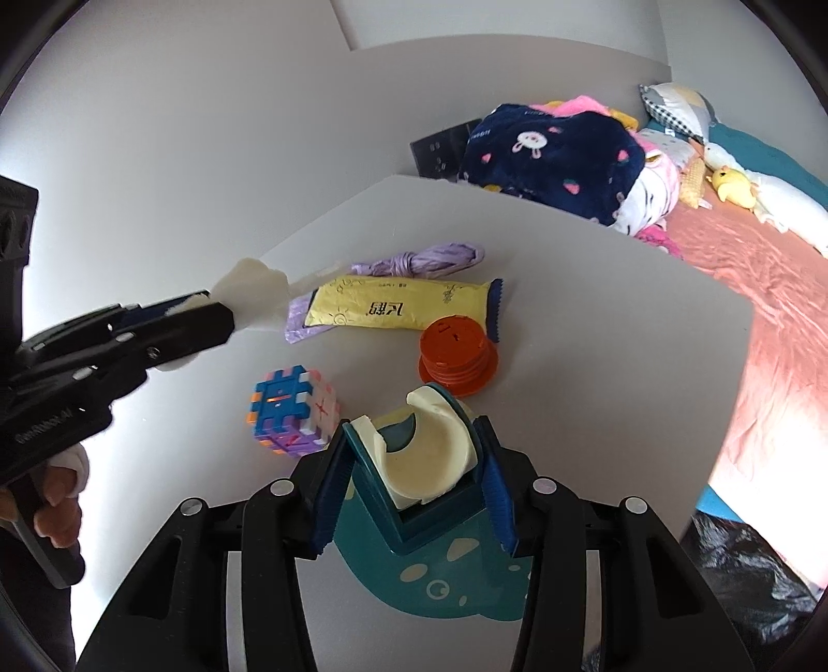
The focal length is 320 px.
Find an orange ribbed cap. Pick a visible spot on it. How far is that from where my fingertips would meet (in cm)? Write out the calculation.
Where the fingertips would meet: at (417, 435), depth: about 12.9 cm
Orange ribbed cap: at (456, 357), depth: about 15.6 cm
Forward = object depth - fingertip depth = 15.6 - 12.9 = 2.7 cm
Right of the fingertips: about 2.0 cm
Down from the fingertips: about -3.2 cm
Straight-line distance = sqrt(forward^2 + right^2 + down^2) = sqrt(2.7^2 + 2.0^2 + (-3.2)^2) = 4.6 cm
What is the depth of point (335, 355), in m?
0.227
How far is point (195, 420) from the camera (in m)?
0.227
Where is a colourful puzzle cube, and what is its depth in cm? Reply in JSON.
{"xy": [290, 409], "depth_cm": 15.6}
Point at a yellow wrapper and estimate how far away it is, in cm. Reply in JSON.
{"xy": [399, 308], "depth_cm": 20.9}
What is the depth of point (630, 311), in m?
0.178
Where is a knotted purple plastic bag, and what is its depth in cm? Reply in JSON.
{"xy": [414, 259], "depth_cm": 22.7}
